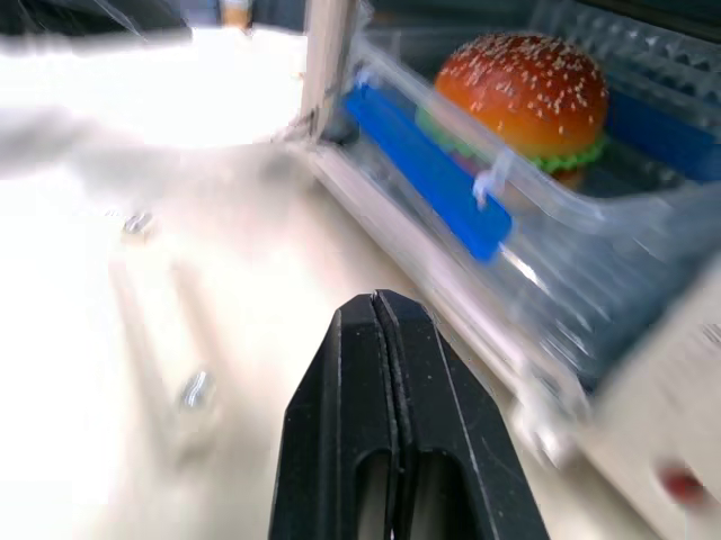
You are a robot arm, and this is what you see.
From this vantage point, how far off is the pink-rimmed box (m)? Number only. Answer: No pink-rimmed box visible.
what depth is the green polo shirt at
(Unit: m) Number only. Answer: Green polo shirt not visible.
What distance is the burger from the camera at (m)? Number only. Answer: 0.224
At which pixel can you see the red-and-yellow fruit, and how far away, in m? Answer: Red-and-yellow fruit not visible.
